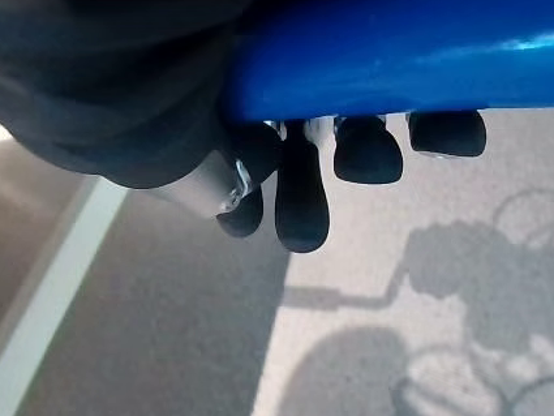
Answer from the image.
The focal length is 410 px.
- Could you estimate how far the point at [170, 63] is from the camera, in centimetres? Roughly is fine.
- 6 cm
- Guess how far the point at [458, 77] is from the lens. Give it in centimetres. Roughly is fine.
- 7 cm
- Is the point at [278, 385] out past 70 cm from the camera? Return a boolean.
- False
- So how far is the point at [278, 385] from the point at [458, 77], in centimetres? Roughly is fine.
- 39 cm
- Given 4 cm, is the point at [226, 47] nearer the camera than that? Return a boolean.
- False
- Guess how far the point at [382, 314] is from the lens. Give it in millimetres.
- 406 mm
